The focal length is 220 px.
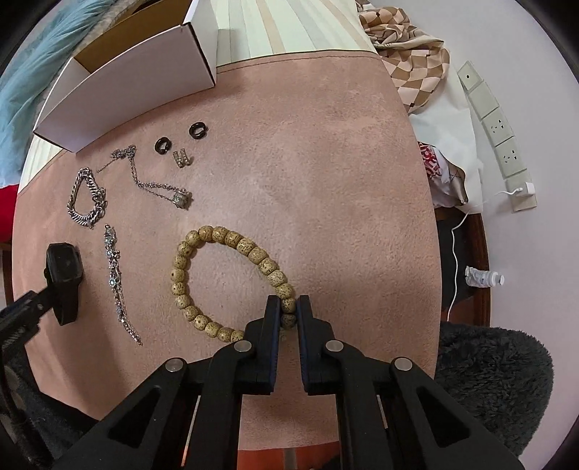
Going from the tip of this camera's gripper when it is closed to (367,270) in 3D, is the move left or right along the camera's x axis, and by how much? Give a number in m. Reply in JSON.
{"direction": "right", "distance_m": 0.048}

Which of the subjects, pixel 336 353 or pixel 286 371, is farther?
pixel 286 371

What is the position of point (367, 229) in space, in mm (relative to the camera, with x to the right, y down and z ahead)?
(50, -10, 132)

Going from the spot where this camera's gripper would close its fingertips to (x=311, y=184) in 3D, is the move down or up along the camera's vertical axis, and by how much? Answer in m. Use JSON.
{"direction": "up", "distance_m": 0.074}

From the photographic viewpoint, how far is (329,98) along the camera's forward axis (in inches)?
5.52

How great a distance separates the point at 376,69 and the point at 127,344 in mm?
314

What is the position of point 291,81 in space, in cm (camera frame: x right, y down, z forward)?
(0.3, -13.0, 14.2)

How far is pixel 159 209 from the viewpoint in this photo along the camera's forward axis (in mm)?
136

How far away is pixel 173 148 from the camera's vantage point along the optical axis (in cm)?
13.9

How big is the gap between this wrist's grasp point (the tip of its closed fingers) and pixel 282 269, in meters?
0.02

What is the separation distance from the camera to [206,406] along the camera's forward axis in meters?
0.05

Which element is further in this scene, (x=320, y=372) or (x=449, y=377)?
(x=449, y=377)

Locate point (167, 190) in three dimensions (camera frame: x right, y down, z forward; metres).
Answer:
(-0.085, -0.038, 0.137)

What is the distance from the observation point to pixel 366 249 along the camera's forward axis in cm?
13.2

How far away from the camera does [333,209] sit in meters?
0.13

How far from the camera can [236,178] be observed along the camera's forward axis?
13.6 centimetres

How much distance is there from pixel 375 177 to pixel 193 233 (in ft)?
0.40

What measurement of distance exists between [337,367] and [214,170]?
133 millimetres

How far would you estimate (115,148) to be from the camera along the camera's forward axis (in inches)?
5.58

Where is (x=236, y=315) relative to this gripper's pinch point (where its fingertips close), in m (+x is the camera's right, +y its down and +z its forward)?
(-0.033, 0.006, 0.001)

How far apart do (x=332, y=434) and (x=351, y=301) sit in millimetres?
109

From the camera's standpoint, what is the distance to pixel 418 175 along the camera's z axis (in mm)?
135

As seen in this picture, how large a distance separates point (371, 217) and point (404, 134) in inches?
2.98

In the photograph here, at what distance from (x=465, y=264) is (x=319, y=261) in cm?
65.4

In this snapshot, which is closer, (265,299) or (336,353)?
(336,353)
